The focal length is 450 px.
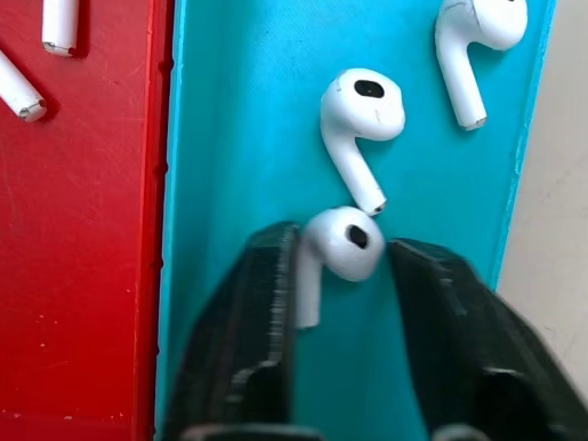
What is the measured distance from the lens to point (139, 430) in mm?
91

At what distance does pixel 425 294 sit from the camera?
7.8 cm

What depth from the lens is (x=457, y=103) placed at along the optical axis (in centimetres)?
10.0

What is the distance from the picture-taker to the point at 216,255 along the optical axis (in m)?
0.10

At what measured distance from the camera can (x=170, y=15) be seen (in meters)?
0.08

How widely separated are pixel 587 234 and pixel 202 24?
12.0 cm

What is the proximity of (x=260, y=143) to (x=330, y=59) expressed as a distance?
0.03 metres

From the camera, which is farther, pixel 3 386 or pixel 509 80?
pixel 3 386

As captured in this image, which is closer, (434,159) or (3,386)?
(434,159)

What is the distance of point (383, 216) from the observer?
10.6 cm

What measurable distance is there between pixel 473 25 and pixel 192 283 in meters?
0.08

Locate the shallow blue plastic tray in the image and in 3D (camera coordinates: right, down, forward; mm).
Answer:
[250, 122], at (-10, -22, 103)

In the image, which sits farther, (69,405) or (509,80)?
(69,405)

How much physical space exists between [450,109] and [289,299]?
6.3cm

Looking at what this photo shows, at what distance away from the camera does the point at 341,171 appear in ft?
0.33

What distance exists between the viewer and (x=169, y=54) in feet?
0.28

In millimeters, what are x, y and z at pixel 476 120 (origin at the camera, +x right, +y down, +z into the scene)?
(41, -22, 99)

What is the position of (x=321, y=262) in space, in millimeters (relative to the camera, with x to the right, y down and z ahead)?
(6, 9, 102)
